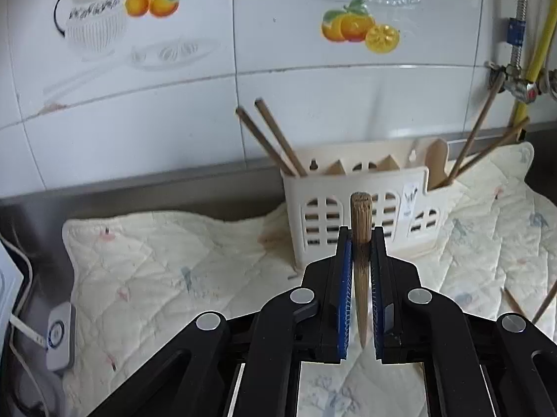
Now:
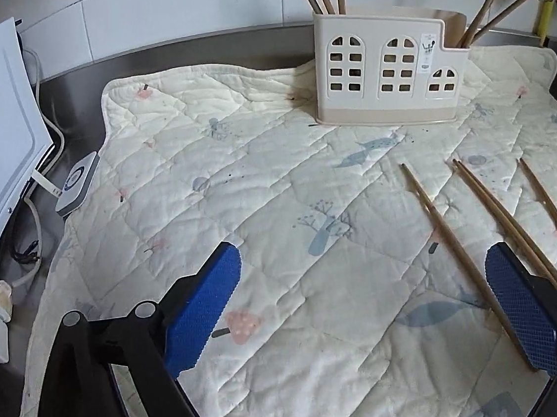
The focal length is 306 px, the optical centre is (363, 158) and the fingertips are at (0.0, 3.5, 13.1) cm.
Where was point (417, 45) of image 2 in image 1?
[399, 196]
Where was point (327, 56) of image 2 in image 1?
[302, 216]
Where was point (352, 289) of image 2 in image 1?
out of view
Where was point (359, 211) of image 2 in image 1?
[358, 384]
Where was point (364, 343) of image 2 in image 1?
out of view
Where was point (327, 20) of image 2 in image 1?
[299, 182]
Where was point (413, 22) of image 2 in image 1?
[395, 175]
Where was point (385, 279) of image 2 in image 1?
out of view
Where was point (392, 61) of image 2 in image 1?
[372, 214]
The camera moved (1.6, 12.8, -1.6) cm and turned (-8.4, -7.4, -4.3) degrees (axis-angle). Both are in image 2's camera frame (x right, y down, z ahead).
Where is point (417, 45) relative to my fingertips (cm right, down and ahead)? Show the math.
Match in image 1: (399, 196)
Lens distortion: too large to triangulate
Estimated depth ~ 33.2 cm
Right of the camera ~ 6.2 cm
Down from the camera ~ -13.1 cm
From the fingertips = (right, down, depth) - fingertips = (6.2, -13.1, 33.2) - (0.0, 3.5, 13.1) = (6.2, -16.6, 20.1) cm
Would the fingertips close on that exact spot? no
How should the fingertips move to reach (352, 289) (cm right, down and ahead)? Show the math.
Match in image 1: out of view, so can't triangulate
Estimated depth ~ 21.1 cm
Right of the camera ~ -0.8 cm
Down from the camera ~ 9.7 cm
From the fingertips = (right, down, depth) - fingertips = (-0.8, 9.7, 21.1) - (0.0, 3.5, 13.1) = (-0.8, 6.2, 8.0) cm
Would the fingertips close on that exact spot? no
